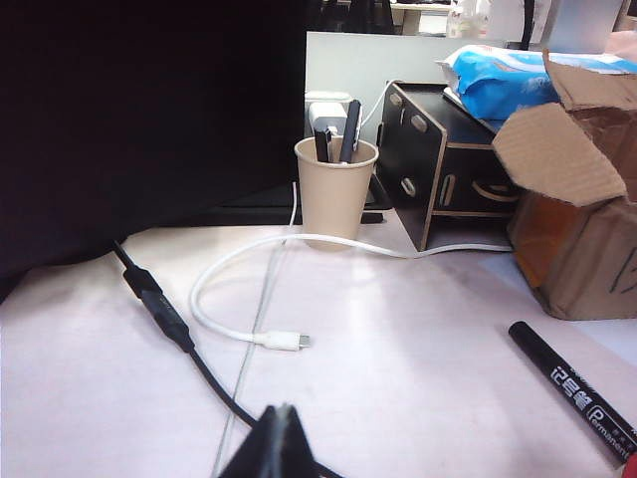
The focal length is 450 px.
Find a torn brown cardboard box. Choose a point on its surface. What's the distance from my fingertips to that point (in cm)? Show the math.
Where the fingertips would meet: at (282, 421), depth ≈ 9.5 cm
Torn brown cardboard box: at (569, 151), depth ≈ 29.8 cm
Ahead = object depth - fingertip depth = 29.8 - 9.5 = 20.3 cm
Right of the fingertips ≈ 16.9 cm
Down from the fingertips ≈ -9.6 cm
Straight-line distance = sqrt(ahead^2 + right^2 + down^2) = sqrt(20.3^2 + 16.9^2 + (-9.6)^2) = 28.1 cm
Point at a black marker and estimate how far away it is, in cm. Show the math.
Location: (602, 418)
Edge pixels: (565, 398), (583, 379)
Span in the image = sqrt((583 - 565)^2 + (398 - 379)^2) = 26 px
Actual span ≈ 1.6 cm
Depth = focal length * actual span / span in the image = 450 * 1.6 / 26 = 27.7 cm
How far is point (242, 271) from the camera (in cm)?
39.7
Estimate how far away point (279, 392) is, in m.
0.28
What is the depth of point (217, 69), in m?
0.33
